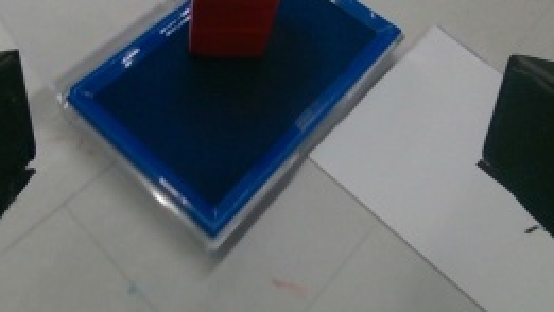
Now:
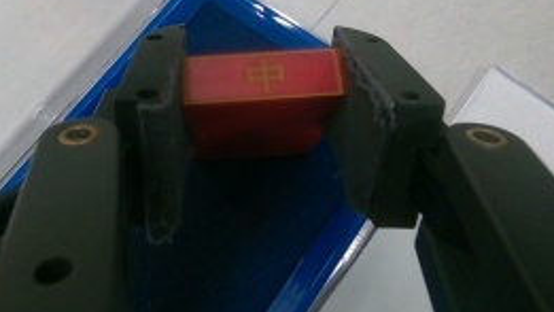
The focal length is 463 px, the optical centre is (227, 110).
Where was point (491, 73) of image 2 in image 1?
[434, 27]
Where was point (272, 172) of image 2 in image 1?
[307, 49]
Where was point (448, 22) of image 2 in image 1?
[410, 0]
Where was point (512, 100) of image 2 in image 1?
[446, 44]
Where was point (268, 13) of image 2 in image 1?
out of view
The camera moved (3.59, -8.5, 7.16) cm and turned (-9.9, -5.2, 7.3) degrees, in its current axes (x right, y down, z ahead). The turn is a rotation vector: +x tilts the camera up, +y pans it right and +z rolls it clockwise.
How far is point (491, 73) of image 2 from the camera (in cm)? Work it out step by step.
Same point in image 1: (434, 27)
Lens distortion: small
Without the rotation = (434, 27) rotated by (9.9, 5.2, -7.3) degrees = (481, -97)
Parallax in y = -97 - 73 = -170 px
Pixels from centre = -97 - 110 = -207 px
Depth = (focal length * move down - pixels from centre * move ahead) / parallax = (463 * (-8.5) - (-207) * 7.16) / (-170) = (-3935.5 - (-1482.12)) / (-170) = -2453.38 / (-170) = 14.4 cm
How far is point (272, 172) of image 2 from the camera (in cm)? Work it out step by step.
Same point in image 1: (307, 49)
Lens distortion: small
Without the rotation = (307, 49) rotated by (9.9, 5.2, -7.3) degrees = (341, -50)
Parallax in y = -50 - 172 = -222 px
Pixels from centre = -50 - 110 = -160 px
Depth = (focal length * move down - pixels from centre * move ahead) / parallax = (463 * (-8.5) - (-160) * 7.16) / (-222) = (-3935.5 - (-1145.6)) / (-222) = -2789.9 / (-222) = 12.6 cm
